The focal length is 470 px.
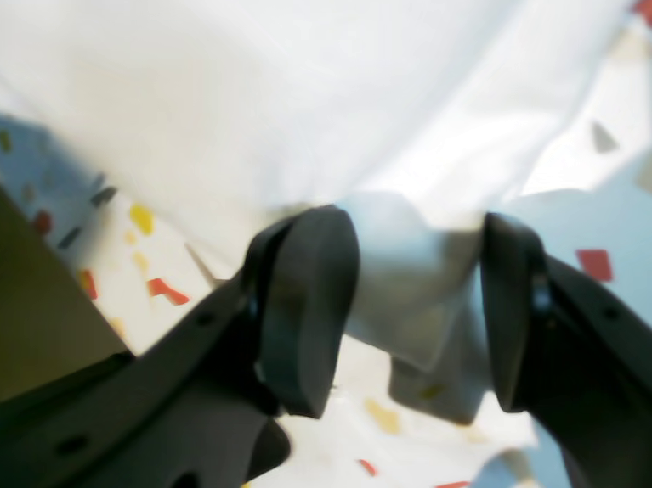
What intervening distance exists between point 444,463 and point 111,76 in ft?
0.57

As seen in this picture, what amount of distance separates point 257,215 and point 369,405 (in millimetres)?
72

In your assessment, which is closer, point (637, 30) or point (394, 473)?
point (637, 30)

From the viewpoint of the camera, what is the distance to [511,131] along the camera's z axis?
0.375 ft

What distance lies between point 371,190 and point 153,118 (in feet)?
0.28

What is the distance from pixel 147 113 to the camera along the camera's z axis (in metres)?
0.17

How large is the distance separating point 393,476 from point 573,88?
13.1 cm

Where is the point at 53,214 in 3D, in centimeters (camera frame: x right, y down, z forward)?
(-11.1, -1.2, 21.4)

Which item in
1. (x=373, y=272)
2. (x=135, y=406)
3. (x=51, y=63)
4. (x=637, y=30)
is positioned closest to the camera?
(x=135, y=406)

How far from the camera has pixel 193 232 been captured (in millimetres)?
176

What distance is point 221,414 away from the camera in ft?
0.26

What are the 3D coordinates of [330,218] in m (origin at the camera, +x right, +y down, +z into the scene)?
(0.001, -0.006, 0.103)

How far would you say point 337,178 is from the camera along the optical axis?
5.63 inches

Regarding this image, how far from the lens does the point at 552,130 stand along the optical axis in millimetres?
110

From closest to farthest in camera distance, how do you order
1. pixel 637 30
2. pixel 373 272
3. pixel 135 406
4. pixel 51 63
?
pixel 135 406 → pixel 637 30 → pixel 373 272 → pixel 51 63

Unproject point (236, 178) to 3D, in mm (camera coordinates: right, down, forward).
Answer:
(-28, -21, 159)

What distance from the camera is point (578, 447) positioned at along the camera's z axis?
0.238 feet

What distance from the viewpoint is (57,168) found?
0.21m

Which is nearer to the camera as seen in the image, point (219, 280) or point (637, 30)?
point (637, 30)

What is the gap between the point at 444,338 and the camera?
13.2cm

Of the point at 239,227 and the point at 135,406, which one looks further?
the point at 239,227

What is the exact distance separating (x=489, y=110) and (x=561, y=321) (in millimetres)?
64

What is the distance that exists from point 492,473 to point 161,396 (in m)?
0.11
